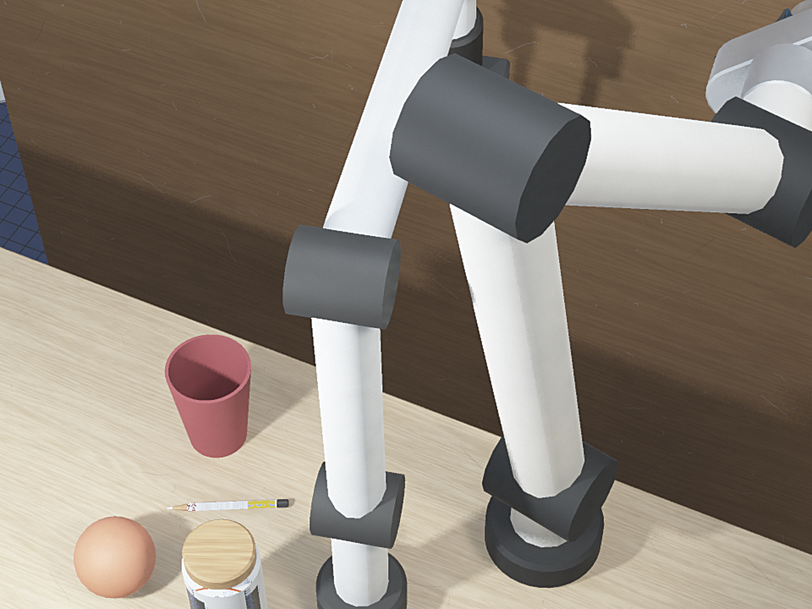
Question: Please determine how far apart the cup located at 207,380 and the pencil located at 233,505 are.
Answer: I get 11 centimeters.

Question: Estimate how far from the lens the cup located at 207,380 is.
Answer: 144 centimeters or so.

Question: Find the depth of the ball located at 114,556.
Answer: Approximately 131 centimeters.

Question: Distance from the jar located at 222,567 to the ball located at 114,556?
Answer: Just about 11 centimeters.

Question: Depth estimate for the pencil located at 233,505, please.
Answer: Looks like 141 centimeters.

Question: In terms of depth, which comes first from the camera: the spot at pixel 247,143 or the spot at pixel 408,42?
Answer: That's the spot at pixel 408,42.

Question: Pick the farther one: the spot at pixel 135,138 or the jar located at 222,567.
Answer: The spot at pixel 135,138, it's more distant.

